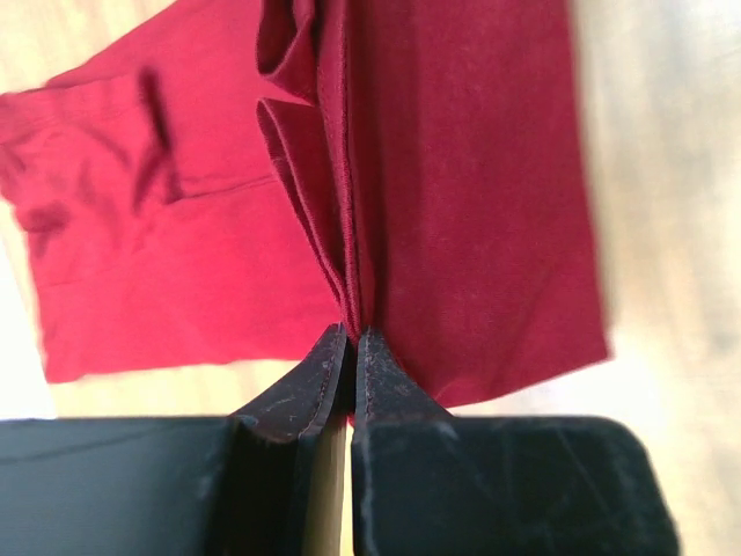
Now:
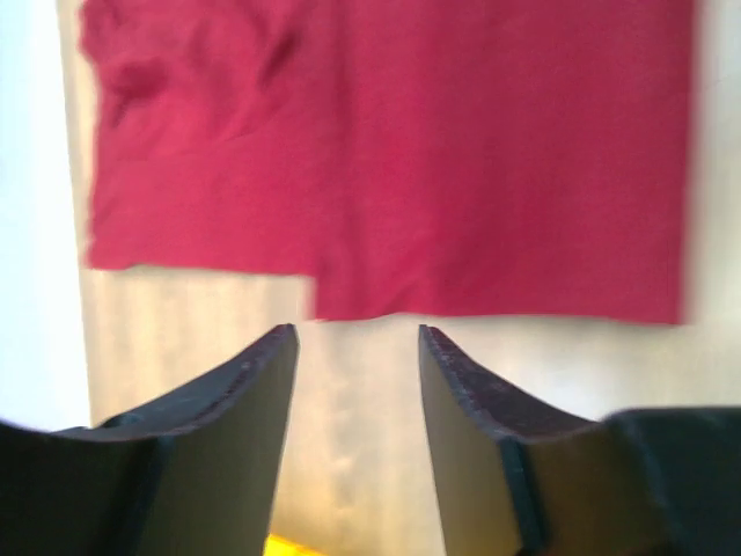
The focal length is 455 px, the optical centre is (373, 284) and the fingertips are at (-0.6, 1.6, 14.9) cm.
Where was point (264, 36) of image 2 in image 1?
[129, 169]
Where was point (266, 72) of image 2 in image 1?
[135, 199]
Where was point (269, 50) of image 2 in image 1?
[134, 180]
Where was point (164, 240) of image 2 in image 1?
[103, 350]
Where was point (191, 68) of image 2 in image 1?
[84, 203]
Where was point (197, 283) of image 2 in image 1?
[142, 382]
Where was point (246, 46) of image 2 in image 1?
[118, 178]
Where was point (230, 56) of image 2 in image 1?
[111, 186]
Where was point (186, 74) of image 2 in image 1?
[82, 208]
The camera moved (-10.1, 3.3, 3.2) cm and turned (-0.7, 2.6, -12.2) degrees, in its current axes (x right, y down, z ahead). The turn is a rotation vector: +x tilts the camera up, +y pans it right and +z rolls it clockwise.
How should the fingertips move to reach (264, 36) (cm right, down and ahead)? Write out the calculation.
In image 1: (129, 169)
Lens distortion: small
With the camera's turn undone = (129, 169) rotated by (0.7, -2.6, 12.2) degrees = (133, 108)
Parallax in x = 133 - 264 = -131 px
Pixels from centre = 133 - 373 = -240 px
Depth = (focal length * move right - pixels from centre * move ahead) / parallax = (455 * (-10.1) - (-240) * 3.2) / (-131) = (-4595.5 - (-768)) / (-131) = -3827.5 / (-131) = 29.2 cm
Right of the camera ≈ -7.1 cm
Down from the camera ≈ -16.1 cm
Offset = (right, down, depth) - fingertips = (-7.1, -16.1, 29.2) - (-0.6, 1.6, 14.9) = (-6.5, -17.7, 14.3) cm
Is that point where the fingertips would close? no
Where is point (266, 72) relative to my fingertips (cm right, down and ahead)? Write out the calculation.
In image 1: (135, 199)
Lens distortion: small
With the camera's turn undone = (135, 199) rotated by (0.7, -2.6, 12.2) degrees = (132, 139)
Parallax in x = 132 - 266 = -134 px
Pixels from centre = 132 - 373 = -241 px
Depth = (focal length * move right - pixels from centre * move ahead) / parallax = (455 * (-10.1) - (-241) * 3.2) / (-134) = (-4595.5 - (-771.2)) / (-134) = -3824.3 / (-134) = 28.5 cm
Right of the camera ≈ -6.8 cm
Down from the camera ≈ -13.5 cm
Offset = (right, down, depth) - fingertips = (-6.8, -13.5, 28.5) - (-0.6, 1.6, 14.9) = (-6.2, -15.1, 13.6) cm
Is that point where the fingertips would close? no
